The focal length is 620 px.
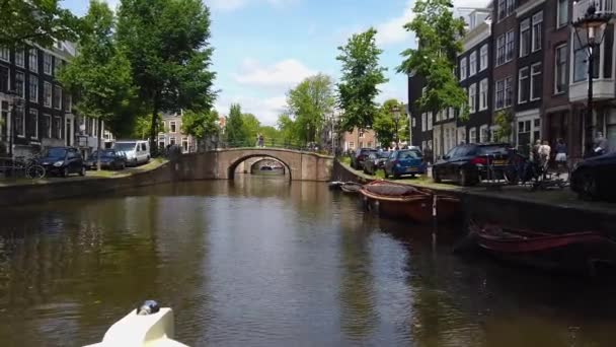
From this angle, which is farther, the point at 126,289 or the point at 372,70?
the point at 372,70

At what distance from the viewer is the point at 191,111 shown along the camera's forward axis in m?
47.0

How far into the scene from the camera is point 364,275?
10.9 m

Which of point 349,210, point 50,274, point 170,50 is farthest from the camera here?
point 170,50

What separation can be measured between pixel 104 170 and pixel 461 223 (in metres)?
25.3

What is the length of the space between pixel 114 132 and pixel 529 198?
3155 centimetres

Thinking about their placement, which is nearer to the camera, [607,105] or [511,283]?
[511,283]

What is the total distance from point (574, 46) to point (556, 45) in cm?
239

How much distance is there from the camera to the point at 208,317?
26.2 feet

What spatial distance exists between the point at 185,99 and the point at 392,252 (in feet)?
113

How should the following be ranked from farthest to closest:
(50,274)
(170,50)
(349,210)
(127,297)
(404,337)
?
(170,50)
(349,210)
(50,274)
(127,297)
(404,337)

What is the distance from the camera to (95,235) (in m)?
15.5

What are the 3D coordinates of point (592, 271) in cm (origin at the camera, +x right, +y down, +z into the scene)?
(470, 162, 1019)

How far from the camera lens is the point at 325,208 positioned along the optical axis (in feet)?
83.5

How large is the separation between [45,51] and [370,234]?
129 ft

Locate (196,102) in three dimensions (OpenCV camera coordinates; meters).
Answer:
(-8.35, -5.25, 45.91)

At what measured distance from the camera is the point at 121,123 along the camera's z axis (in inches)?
1533

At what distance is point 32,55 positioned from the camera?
45.3 m

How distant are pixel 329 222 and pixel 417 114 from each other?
41.1 meters

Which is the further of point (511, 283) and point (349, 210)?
point (349, 210)

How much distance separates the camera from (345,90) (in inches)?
1764

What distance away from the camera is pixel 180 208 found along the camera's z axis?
2425cm

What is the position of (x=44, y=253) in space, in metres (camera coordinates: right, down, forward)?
(-5.50, 1.66, 12.82)
